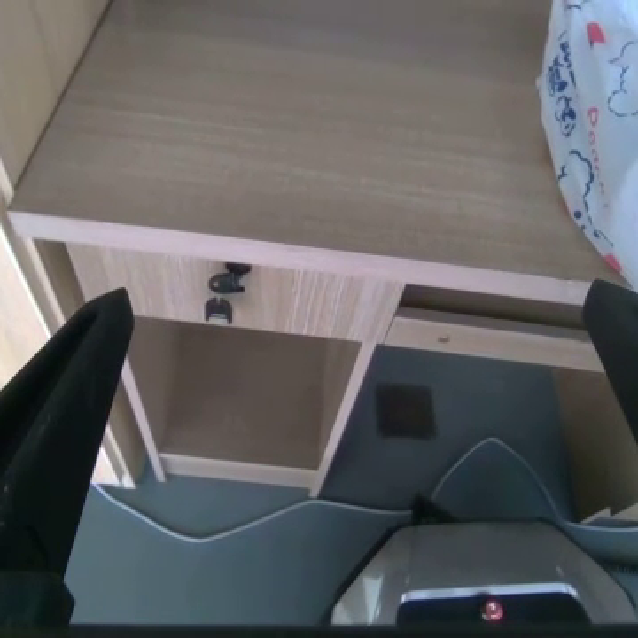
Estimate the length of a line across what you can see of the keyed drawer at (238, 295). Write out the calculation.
True size ≈ 28.7 cm
Edges: (78, 277), (392, 313)
Size in pixels = √((392 - 78)² + (313 - 277)²) = 316 px
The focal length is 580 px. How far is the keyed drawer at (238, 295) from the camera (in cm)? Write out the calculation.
Depth = focal length · true size / size in pixels = 580 · 28.7 / 316 = 52.7 cm
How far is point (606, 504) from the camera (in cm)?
99.7
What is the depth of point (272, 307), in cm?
53.4
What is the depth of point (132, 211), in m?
0.452
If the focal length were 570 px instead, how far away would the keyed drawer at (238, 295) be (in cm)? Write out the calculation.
Depth = focal length · true size / size in pixels = 570 · 28.7 / 316 = 51.8 cm
